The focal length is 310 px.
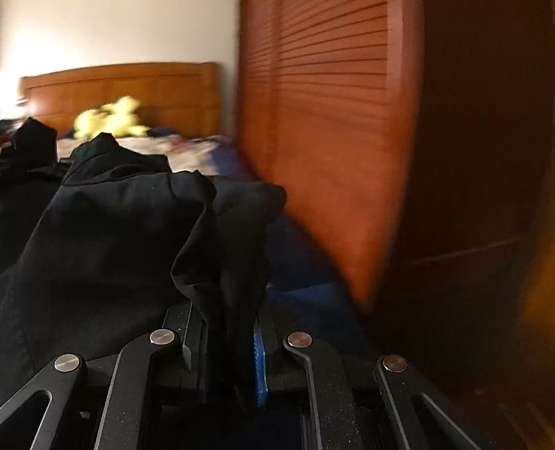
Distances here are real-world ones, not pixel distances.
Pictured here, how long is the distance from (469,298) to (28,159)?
85.8cm

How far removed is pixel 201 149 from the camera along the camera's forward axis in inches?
62.89

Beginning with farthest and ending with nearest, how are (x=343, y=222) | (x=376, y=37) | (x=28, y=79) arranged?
(x=28, y=79)
(x=343, y=222)
(x=376, y=37)

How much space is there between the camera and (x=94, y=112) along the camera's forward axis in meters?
1.57

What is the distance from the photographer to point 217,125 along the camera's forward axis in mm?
1973

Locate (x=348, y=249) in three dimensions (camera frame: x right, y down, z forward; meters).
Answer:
(0.141, 0.049, 0.601)

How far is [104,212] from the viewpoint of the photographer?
4.61 inches

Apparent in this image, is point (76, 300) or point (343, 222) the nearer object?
point (76, 300)

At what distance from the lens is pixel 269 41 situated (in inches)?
40.63

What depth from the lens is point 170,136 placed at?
5.569 feet

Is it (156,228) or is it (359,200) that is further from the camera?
(359,200)

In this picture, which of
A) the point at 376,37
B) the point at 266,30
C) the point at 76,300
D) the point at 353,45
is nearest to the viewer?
the point at 76,300

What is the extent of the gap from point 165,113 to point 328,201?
1.55m

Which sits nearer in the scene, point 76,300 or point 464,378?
point 76,300

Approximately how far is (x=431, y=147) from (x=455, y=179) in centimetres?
9.0

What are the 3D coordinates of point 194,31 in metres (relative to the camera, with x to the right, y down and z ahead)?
(-0.524, -1.303, 1.741)

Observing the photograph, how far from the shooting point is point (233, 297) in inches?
3.83

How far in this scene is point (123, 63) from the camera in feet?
5.45

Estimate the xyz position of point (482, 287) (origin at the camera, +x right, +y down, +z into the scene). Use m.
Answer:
(0.521, 0.166, 0.649)

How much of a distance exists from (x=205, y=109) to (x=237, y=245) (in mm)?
2005

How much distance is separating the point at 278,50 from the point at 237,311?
1.04 metres

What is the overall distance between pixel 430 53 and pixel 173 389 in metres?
0.47

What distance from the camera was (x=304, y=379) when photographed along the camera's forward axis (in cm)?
7.0
